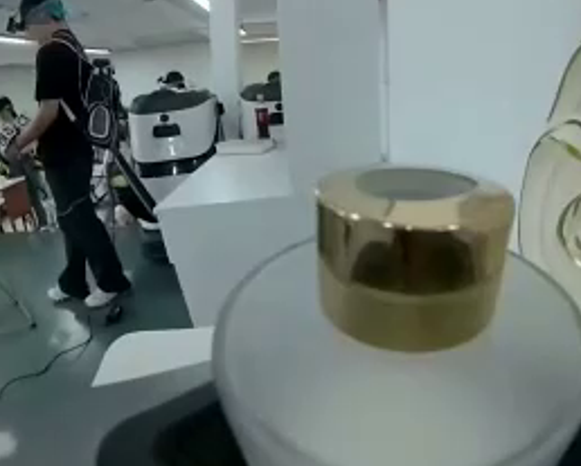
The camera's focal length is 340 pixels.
Q1. Estimate depth: the surface at (x=489, y=100). Round it.
A1. Approximately 29 cm.

Q2. depth check: the surface at (x=228, y=223) vs the surface at (x=152, y=12), which is farther
A2. The surface at (x=152, y=12), by depth.

Q3. What's the distance to the surface at (x=206, y=262) from the camera position? Round it.
A3. Its depth is about 104 cm.

Q4. I'd like to know which is nearer the camera: the surface at (x=548, y=79) or the surface at (x=327, y=145).
A4. the surface at (x=548, y=79)

Q5. How long would a straight line from the surface at (x=489, y=100) to the surface at (x=327, y=145) be? Round it.
A5. They're about 63 cm apart.

